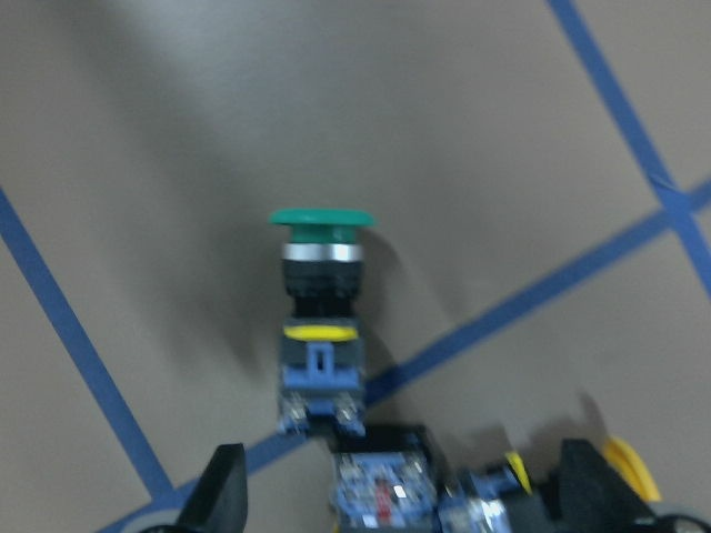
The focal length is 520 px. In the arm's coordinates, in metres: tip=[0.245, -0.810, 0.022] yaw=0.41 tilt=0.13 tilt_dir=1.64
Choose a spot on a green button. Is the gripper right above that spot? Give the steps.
Green button: at (322, 282)
Where the gripper would land: (384, 410)
Gap right in the image ≈ -0.024 m
Gap up in the image ≈ 0.053 m
Image right, in the arm's axes = (cos(yaw), sin(yaw)) = (cos(0.41), sin(0.41)) = (0.917, 0.399)
Image up, in the arm's axes = (-sin(yaw), cos(yaw)) = (-0.399, 0.917)
Move = gap right × image right + gap up × image up = -0.024 × (0.917, 0.399) + 0.053 × (-0.399, 0.917) = (-0.043, 0.039) m
New position = tip + move = (0.245, -0.810) + (-0.043, 0.039) = (0.202, -0.771) m
Distance to move = √((-0.043)² + 0.039²) = 0.058 m
Lined up (within 0.02 m)? 0.058 ≥ 0.02, so no
